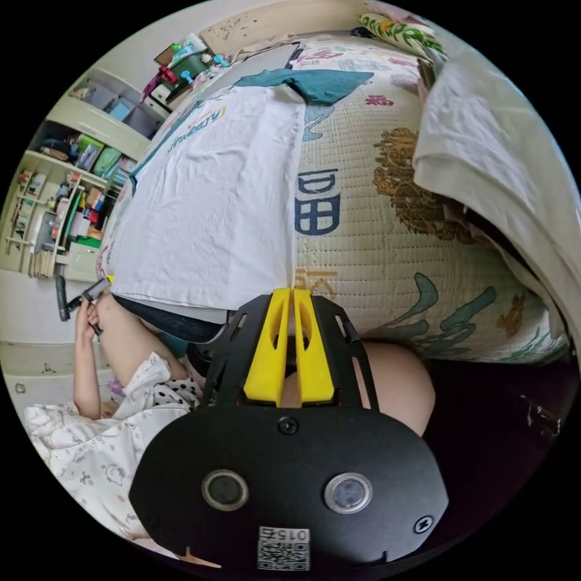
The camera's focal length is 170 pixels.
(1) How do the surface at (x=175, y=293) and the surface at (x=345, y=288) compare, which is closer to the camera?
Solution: surface at (x=345, y=288)
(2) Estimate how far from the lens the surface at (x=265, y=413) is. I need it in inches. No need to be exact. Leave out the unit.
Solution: 2
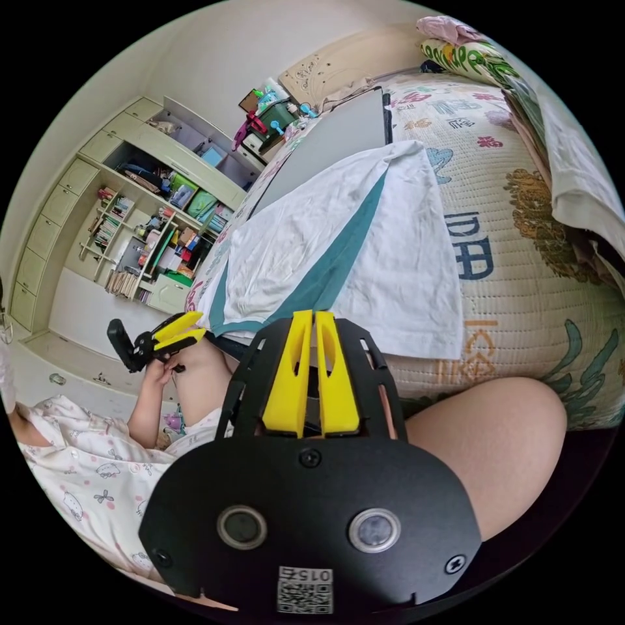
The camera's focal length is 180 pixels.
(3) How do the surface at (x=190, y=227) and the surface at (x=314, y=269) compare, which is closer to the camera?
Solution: surface at (x=314, y=269)
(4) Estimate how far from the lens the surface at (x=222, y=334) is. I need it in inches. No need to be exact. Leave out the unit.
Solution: 16
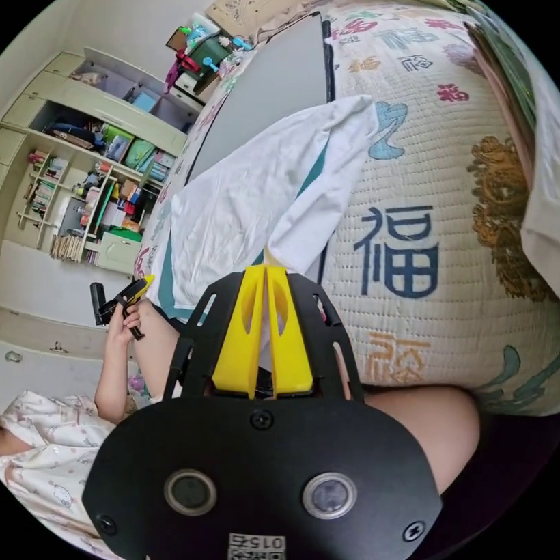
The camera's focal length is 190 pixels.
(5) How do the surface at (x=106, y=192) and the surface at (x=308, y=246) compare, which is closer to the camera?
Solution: surface at (x=308, y=246)
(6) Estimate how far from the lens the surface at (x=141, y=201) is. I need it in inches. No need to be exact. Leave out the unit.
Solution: 87
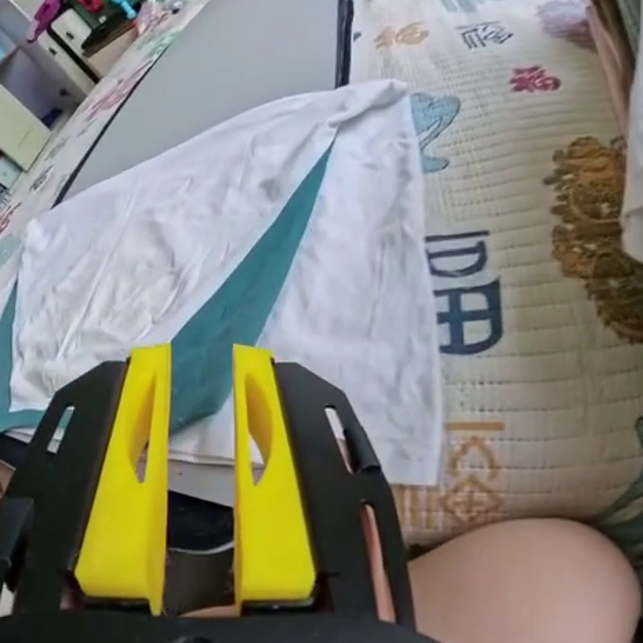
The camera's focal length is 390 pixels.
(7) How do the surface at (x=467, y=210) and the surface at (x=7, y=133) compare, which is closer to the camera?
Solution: surface at (x=467, y=210)
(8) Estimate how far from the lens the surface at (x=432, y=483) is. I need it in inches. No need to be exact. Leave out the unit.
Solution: 8
